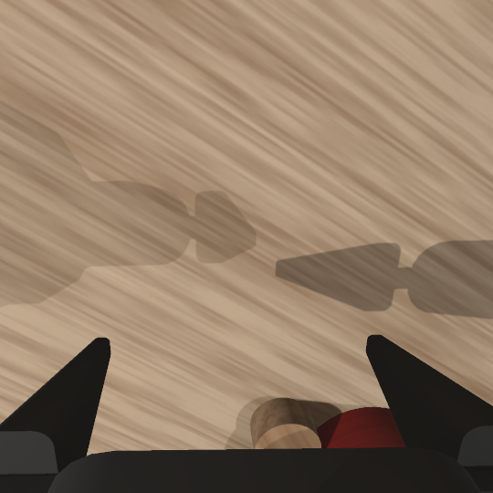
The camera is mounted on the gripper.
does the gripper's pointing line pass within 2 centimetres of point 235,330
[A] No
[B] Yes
[A] No
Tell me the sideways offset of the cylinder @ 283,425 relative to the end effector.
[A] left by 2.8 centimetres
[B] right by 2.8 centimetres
[B] right by 2.8 centimetres
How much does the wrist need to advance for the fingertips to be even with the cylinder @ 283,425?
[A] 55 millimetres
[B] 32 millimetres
[A] 55 millimetres
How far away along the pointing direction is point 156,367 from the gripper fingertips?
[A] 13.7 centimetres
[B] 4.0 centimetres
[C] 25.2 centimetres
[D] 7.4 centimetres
[D] 7.4 centimetres
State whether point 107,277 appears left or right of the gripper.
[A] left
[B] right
[A] left
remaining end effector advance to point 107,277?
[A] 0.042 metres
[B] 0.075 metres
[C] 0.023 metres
[B] 0.075 metres
